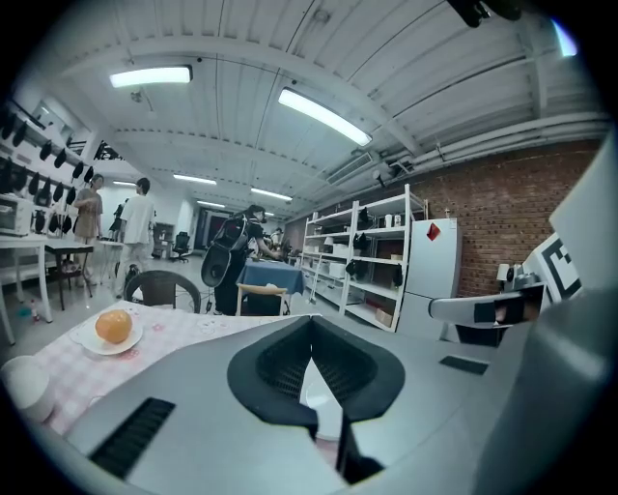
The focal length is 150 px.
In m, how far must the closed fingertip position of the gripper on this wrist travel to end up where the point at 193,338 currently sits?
0.363

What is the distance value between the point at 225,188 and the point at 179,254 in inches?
115.58

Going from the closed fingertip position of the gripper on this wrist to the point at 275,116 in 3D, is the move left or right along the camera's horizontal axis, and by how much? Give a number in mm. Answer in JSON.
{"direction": "left", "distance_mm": 524}

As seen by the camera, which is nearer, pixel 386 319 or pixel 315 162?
pixel 386 319

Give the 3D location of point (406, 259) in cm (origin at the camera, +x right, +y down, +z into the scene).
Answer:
(117.5, 18.7, 158.4)

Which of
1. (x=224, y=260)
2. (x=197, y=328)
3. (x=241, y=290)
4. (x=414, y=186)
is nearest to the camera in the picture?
(x=197, y=328)

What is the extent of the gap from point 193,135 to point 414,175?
167.18 inches

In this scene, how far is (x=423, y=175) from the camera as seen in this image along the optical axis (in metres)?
1.976

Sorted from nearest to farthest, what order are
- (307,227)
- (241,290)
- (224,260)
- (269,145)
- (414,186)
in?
(241,290) < (224,260) < (414,186) < (269,145) < (307,227)

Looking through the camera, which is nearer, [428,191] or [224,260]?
[224,260]

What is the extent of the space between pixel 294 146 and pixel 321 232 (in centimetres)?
199.9

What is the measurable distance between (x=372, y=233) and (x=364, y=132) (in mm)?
1428

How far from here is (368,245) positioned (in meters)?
2.849

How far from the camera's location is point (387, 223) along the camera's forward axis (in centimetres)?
193.6

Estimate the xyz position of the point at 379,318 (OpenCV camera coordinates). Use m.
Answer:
(0.983, 1.038, 1.792)

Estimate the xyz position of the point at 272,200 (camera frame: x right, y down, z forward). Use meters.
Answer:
(-1.395, -1.662, 5.322)

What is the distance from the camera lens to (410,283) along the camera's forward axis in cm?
150.6

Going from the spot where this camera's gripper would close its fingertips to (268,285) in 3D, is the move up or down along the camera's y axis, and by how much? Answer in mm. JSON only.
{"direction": "down", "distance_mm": 332}

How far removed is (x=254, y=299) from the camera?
1.128 meters

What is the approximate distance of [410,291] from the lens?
58.49 inches

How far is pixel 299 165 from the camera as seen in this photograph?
3059 mm

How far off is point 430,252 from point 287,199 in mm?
4149

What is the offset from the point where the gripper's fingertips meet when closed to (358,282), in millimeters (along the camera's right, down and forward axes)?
(813, 590, 2213)

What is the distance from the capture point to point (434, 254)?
1.315m

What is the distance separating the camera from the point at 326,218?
338.2 centimetres

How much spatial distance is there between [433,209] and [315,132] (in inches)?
88.54

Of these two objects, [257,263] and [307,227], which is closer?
[257,263]
